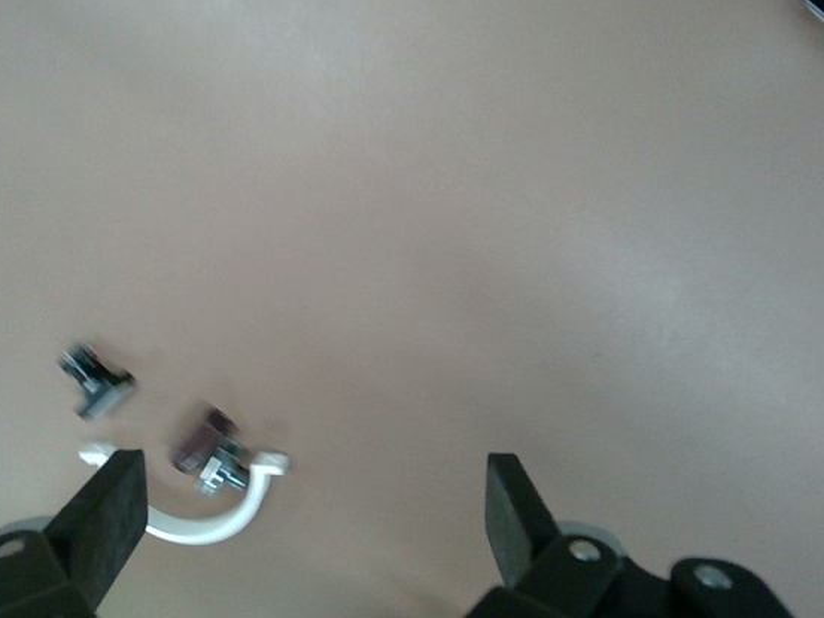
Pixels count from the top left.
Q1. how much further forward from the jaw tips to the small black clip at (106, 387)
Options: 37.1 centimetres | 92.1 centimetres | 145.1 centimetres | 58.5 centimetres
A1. 37.1 centimetres

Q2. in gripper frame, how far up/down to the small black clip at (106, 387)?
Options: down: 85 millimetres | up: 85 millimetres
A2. down: 85 millimetres

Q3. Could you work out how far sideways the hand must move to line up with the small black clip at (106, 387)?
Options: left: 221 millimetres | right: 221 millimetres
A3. left: 221 millimetres

